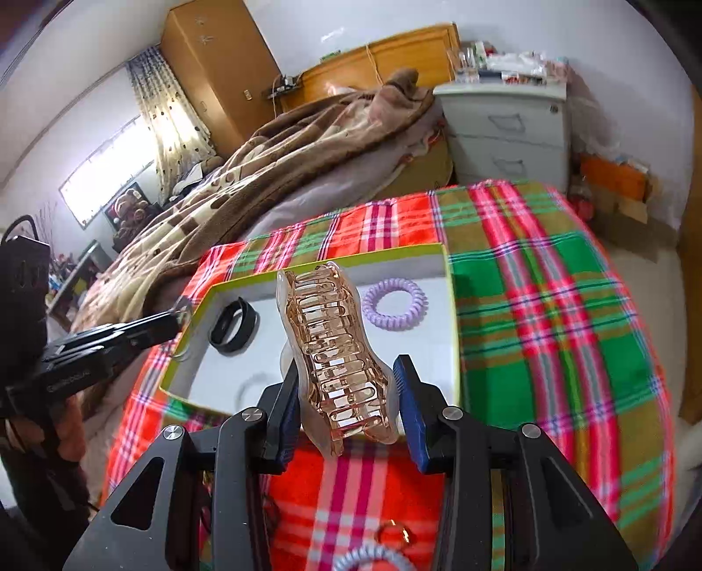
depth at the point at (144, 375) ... 11.5 in
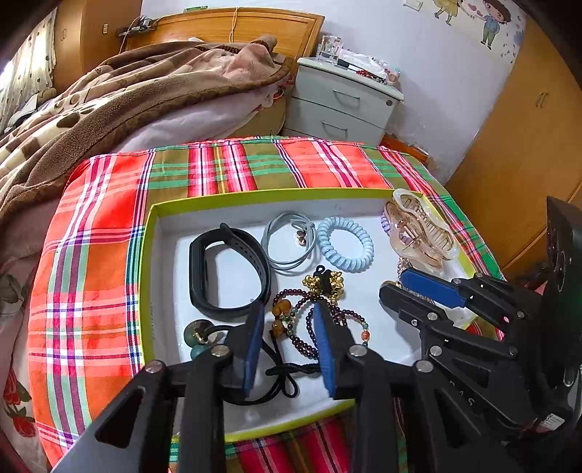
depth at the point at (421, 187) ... 11.5 in
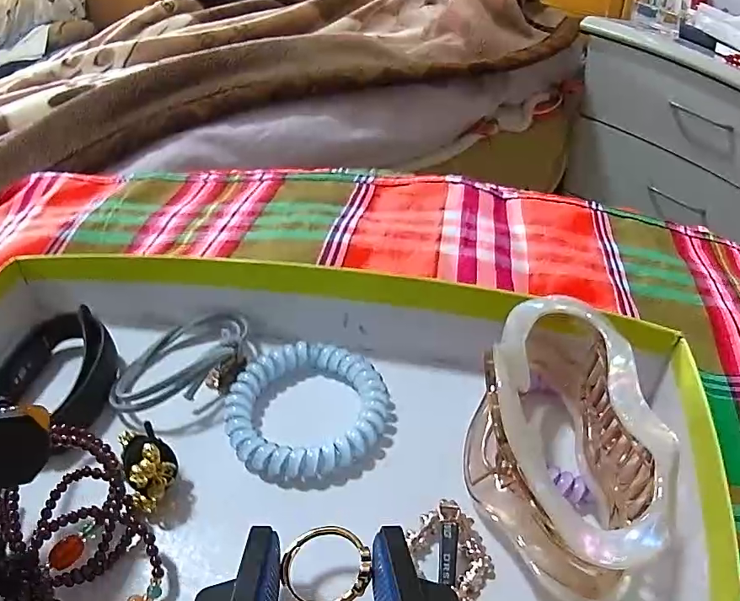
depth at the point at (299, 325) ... 7.3 in
